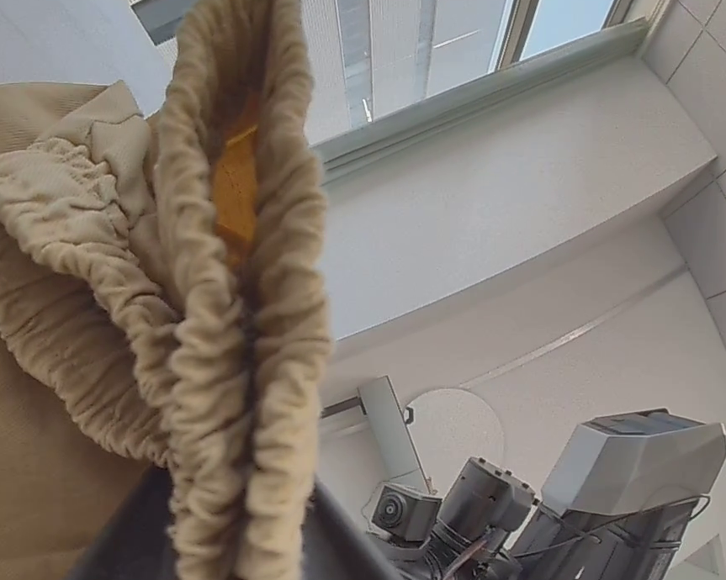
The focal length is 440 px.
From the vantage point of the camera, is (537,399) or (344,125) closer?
(344,125)

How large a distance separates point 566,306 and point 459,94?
1479mm

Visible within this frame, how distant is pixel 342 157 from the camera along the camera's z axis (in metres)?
1.958

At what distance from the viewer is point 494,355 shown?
269.8cm

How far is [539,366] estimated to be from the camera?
271.0 cm

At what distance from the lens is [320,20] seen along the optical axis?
55.06 inches

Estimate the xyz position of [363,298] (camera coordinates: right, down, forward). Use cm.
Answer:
(0.5, 4.1, 205.0)

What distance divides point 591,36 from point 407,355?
81.57 inches

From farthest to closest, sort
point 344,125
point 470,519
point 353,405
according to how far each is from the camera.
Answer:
point 353,405 → point 344,125 → point 470,519

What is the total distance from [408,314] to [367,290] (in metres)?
0.223

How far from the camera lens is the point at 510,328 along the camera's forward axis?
8.927ft

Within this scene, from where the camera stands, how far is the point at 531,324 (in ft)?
8.949

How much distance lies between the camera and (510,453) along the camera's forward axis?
104.47 inches

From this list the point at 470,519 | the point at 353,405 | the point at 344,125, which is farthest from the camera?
the point at 353,405

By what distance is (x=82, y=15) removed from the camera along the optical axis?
0.505m

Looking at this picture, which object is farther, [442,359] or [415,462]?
[442,359]

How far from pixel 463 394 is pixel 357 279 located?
3.616ft

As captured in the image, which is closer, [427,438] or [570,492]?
[570,492]

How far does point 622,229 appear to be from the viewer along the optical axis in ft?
9.079

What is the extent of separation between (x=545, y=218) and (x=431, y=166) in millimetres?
608

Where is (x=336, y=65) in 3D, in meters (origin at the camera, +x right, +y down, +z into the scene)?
(-0.070, -0.920, 1.678)

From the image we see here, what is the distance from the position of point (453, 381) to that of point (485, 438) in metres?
0.403

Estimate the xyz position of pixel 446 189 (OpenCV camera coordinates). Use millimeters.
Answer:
(411, -469, 2115)
